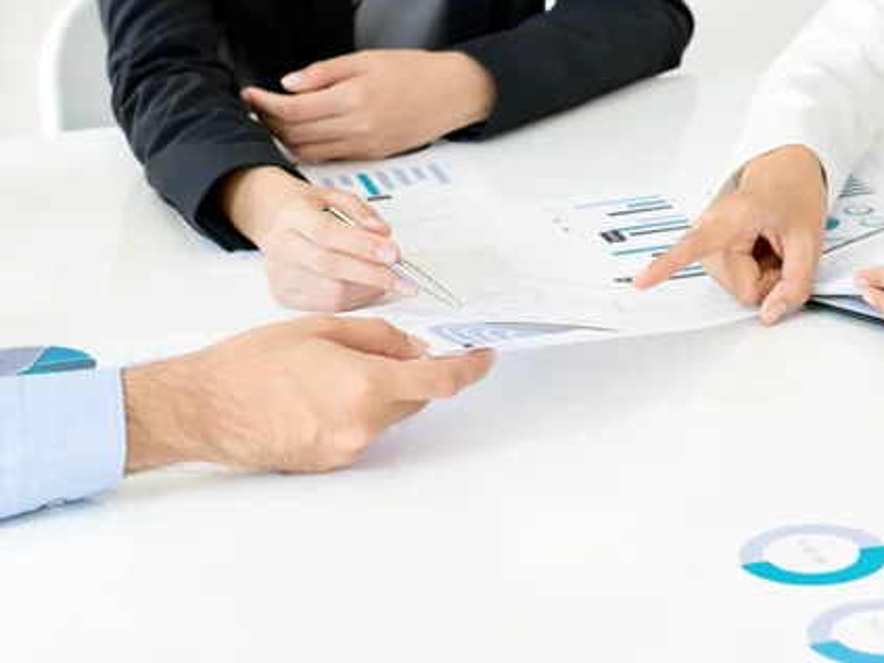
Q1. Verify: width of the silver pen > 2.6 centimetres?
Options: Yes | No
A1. No

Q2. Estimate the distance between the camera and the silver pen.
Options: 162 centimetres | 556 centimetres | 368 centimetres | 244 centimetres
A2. 162 centimetres

